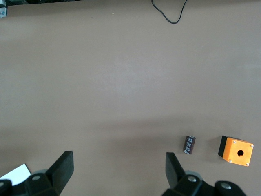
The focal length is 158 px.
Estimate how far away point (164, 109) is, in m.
0.590
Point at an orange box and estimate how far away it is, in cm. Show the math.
Location: (236, 151)
Edge pixels: (233, 163), (238, 139)
Size in the image = sqrt((238 - 233)^2 + (163 - 139)^2) = 25 px
Physical size ≈ 8.2 cm
Depth = focal length * physical size / size in the image = 158 * 8.2 / 25 = 51.8 cm
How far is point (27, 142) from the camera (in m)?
0.610
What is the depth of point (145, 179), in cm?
60.1
